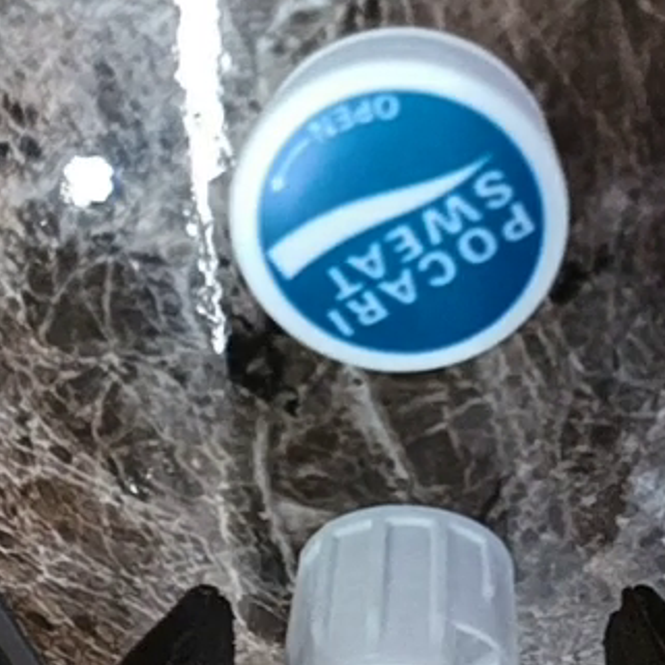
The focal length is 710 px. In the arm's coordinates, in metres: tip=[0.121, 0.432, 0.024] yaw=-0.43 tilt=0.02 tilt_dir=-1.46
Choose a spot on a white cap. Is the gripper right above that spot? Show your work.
White cap: at (405, 614)
Going straight down, the gripper lands at: (422, 624)
Offset right in the picture ≈ -0.003 m
Offset up in the picture ≈ 0.015 m
Picture right, in the arm's axes = (cos(yaw), sin(yaw)) = (cos(-0.43), sin(-0.43)) = (0.909, -0.417)
Picture up, in the arm's axes = (-sin(yaw), cos(yaw)) = (0.417, 0.909)
Move = offset right · picture right + offset up · picture up = -0.003 · (0.909, -0.417) + 0.015 · (0.417, 0.909) = (0.004, 0.015) m
Target = tip + move = (0.121, 0.432) + (0.004, 0.015) = (0.125, 0.447) m
Distance to move = √(0.004² + 0.015²) = 0.016 m
Lined up (within 0.02 m)? 0.016 < 0.02, so yes
